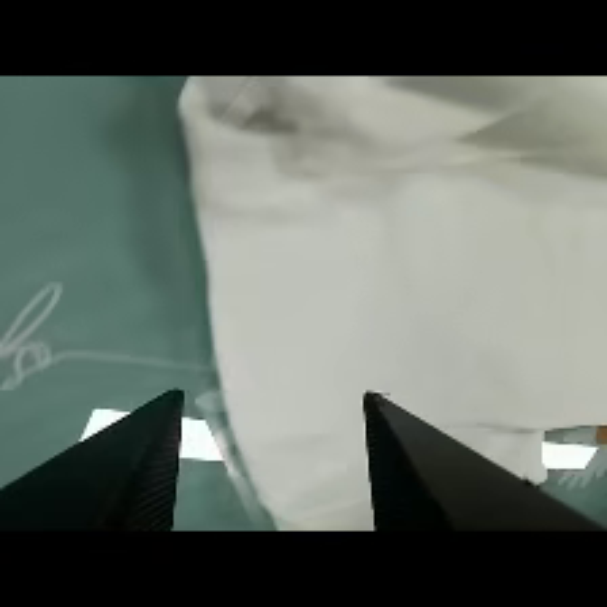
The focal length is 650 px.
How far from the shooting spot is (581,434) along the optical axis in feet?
1.597

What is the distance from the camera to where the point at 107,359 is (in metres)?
0.250

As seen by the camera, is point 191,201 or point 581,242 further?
point 581,242

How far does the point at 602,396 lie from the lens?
1.572 ft

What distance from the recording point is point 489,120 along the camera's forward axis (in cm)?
30.2

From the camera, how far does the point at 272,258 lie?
0.271m

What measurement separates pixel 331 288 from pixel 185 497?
118mm

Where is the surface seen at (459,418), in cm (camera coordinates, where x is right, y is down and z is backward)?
(10.6, 6.3, -39.2)

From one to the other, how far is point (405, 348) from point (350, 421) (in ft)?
0.156

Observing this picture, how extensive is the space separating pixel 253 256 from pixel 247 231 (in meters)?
0.011

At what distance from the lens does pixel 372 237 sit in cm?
29.5

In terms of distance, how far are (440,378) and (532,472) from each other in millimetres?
162

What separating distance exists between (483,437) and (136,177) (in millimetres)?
290

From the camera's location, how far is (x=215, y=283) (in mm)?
262

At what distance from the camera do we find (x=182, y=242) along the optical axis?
24.6 centimetres

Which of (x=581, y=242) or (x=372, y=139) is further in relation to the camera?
(x=581, y=242)

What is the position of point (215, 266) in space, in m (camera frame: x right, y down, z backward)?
(-0.027, -0.019, -0.258)

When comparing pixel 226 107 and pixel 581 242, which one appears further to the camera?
pixel 581 242

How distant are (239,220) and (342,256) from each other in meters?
0.057

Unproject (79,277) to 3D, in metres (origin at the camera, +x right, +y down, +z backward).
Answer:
(-0.072, -0.013, -0.231)

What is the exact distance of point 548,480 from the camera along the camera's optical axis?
0.492 meters
